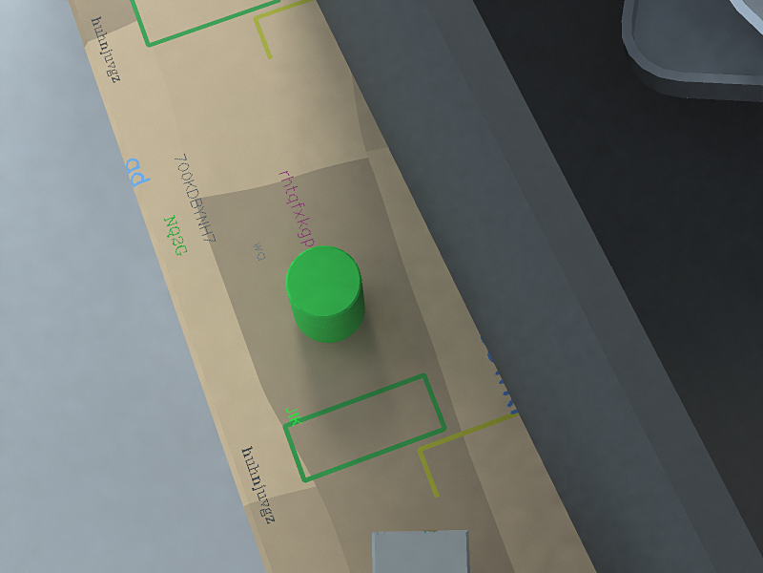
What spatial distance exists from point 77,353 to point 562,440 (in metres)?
0.872

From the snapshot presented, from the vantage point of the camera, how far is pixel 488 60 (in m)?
0.406

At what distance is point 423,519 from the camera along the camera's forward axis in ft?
1.790

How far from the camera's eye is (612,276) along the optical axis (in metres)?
0.390

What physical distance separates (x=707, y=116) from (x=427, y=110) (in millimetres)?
145

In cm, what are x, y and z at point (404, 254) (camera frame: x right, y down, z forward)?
(0.8, -1.1, 57.1)

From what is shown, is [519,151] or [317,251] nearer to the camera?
[519,151]

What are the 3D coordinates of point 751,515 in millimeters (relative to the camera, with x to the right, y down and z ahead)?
(119, 73, 540)

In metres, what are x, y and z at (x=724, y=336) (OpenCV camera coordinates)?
(0.114, 0.017, 0.557)

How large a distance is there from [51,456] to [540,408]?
0.847m

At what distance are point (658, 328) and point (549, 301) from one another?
0.146 metres

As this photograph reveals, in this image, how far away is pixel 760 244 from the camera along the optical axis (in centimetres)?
56.6

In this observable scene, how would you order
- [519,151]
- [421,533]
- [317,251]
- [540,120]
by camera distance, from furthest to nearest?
[540,120], [317,251], [421,533], [519,151]

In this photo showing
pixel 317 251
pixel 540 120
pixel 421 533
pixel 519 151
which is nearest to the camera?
pixel 519 151

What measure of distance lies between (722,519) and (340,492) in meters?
0.197

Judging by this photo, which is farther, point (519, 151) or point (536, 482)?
point (536, 482)

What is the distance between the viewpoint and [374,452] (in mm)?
552

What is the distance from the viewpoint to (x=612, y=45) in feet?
1.928

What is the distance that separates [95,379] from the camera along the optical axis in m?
1.310

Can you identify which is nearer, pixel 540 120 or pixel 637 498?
pixel 637 498

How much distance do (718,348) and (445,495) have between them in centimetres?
10.3

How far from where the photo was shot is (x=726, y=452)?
0.546 m

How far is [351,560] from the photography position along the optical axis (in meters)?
0.543
